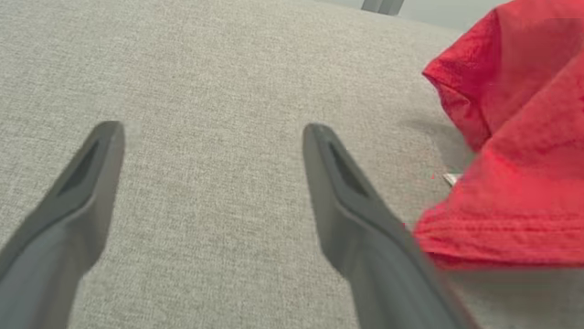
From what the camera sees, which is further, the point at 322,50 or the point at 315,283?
the point at 322,50

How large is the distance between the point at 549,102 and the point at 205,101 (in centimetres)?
17.2

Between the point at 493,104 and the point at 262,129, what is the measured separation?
12.7 cm

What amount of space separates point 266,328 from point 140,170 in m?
0.096

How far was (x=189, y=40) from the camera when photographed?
316 millimetres

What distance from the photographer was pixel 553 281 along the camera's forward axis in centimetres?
25.1

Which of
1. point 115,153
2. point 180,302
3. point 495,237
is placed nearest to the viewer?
point 115,153

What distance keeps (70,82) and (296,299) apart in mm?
178

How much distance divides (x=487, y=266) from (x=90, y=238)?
178 mm

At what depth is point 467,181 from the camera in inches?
9.03

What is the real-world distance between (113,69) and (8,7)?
0.117 metres

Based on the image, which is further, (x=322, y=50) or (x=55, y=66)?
(x=322, y=50)

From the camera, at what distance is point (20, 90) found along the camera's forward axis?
0.770 feet

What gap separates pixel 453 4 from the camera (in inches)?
32.15

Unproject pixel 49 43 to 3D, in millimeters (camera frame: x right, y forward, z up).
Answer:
(-163, 273, 82)

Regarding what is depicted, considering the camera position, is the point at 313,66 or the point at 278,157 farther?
the point at 313,66

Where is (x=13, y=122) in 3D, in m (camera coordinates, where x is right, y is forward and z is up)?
(-0.150, 0.218, 0.021)

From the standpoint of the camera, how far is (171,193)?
0.714ft

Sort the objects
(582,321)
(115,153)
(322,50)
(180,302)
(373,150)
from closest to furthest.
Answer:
(115,153)
(180,302)
(582,321)
(373,150)
(322,50)

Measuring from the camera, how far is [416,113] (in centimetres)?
32.1

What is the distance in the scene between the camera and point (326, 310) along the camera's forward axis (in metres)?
0.204

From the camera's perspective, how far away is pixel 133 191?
212 mm

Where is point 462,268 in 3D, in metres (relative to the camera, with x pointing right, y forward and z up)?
(0.073, 0.219, -0.044)
